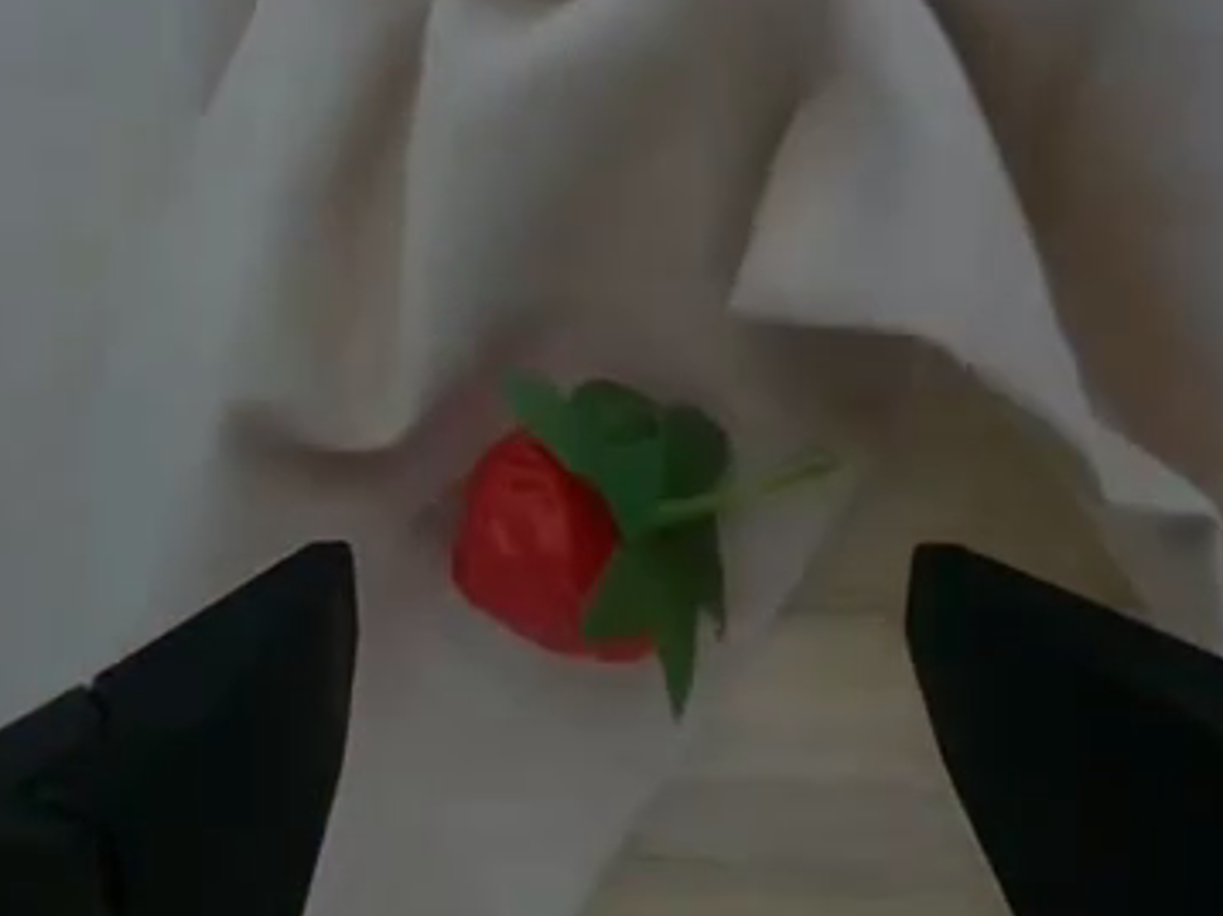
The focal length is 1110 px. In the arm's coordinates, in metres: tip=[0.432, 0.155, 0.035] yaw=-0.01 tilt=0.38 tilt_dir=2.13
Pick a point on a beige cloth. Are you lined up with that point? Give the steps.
Beige cloth: pixel (237, 111)
Spot straight below the gripper: (653, 582)
Error right in the picture ~ -0.049 m
Error up in the picture ~ 0.054 m
Picture right, in the arm's axes = (cos(yaw), sin(yaw)) = (cos(-0.01), sin(-0.01)) = (1.000, -0.010)
Picture up, in the arm's axes = (-sin(yaw), cos(yaw)) = (0.010, 1.000)
Move = error right * picture right + error up * picture up = -0.049 * (1.000, -0.010) + 0.054 * (0.010, 1.000) = (-0.048, 0.054) m
Target = tip + move = (0.432, 0.155) + (-0.048, 0.054) = (0.384, 0.209) m
Distance to move = sqrt((-0.048)**2 + 0.054**2) = 0.072 m
Lined up (within 0.02 m)? 0.072 >= 0.02, so no
